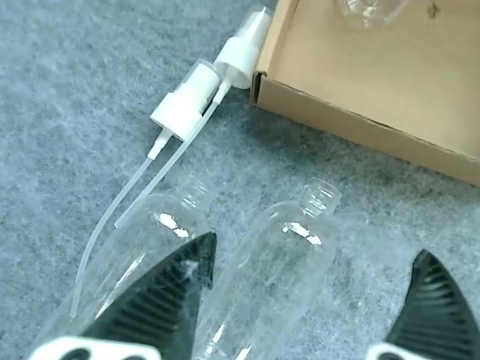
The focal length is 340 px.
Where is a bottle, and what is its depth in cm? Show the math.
Position in the image: (260, 295)
Opposite edges: (235, 254), (308, 303)
Size in pixels = sqrt((308 - 235)^2 + (303 - 254)^2) = 88 px
Physical size: about 4.7 cm
Depth = focal length * physical size / size in pixels = 340 * 4.7 / 88 = 18.2 cm
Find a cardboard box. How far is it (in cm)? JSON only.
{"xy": [394, 89], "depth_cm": 19.3}
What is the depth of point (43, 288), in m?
0.178
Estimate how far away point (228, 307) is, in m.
0.179
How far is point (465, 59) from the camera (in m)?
0.196
